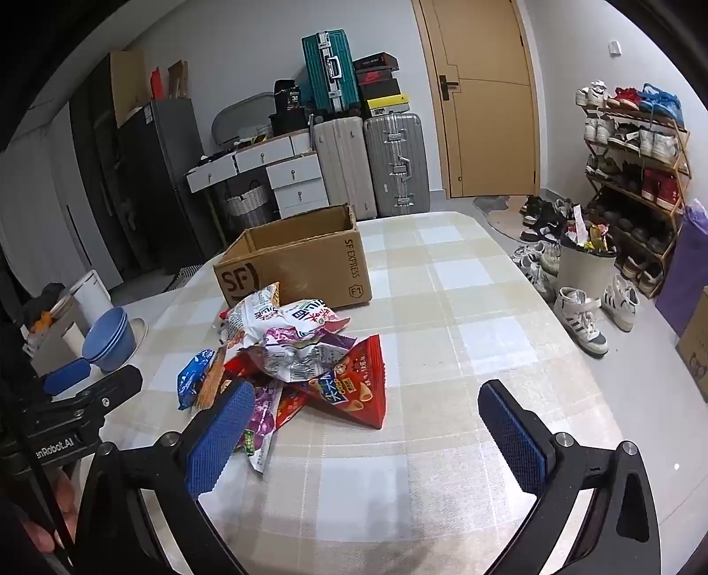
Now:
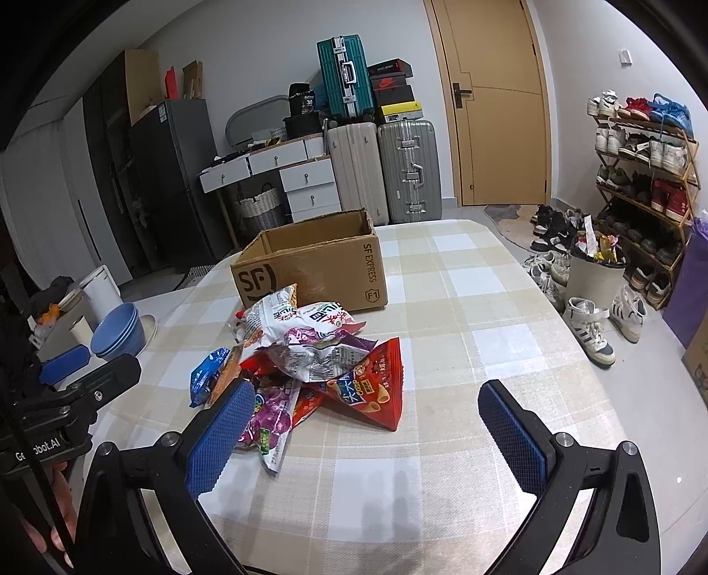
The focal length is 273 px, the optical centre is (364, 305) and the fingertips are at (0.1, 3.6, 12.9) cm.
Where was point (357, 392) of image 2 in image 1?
[339, 391]
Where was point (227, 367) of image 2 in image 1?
[213, 369]
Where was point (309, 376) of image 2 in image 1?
[290, 376]
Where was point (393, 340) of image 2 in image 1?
[373, 338]
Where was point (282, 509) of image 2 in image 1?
[271, 509]
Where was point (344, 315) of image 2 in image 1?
[327, 312]
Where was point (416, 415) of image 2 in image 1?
[402, 412]
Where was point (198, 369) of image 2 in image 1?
[184, 371]
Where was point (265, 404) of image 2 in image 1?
[253, 404]
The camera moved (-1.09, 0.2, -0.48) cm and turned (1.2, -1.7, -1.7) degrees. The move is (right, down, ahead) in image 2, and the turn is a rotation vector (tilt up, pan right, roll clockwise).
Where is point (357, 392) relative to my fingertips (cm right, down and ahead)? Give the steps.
In image 1: (339, 391)
Lens distortion: small
With the camera's turn undone = (339, 391) rotated by (-1.2, 1.7, 1.7) degrees = (344, 396)
Shift in x = 344 - 357 = -13 px
Pixels from centre = 344 - 364 = -20 px
Depth = (focal length * move right - pixels from centre * move ahead) / shift = (273 * (-1.09) - (-20) * (-0.48)) / (-13) = (-297.57 - 9.6) / (-13) = -307.17 / (-13) = 23.6 cm
Right of the camera ~ -0.6 cm
Down from the camera ~ 7.8 cm
Offset = (right, down, depth) - fingertips = (-0.6, 7.8, 23.6) - (0.1, 3.6, 12.9) = (-0.7, 4.2, 10.7) cm
Between the fingers? no
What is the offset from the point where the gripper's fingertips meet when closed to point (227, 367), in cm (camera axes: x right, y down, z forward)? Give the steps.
In image 1: (213, 369)
Lens distortion: too large to triangulate
Depth by eye ~ 29.6 cm
Right of the camera ~ -16.8 cm
Down from the camera ~ 7.6 cm
Offset = (right, down, depth) - fingertips = (-16.8, 7.6, 29.6) - (0.1, 3.6, 12.9) = (-16.9, 4.0, 16.7) cm
Between the fingers? no
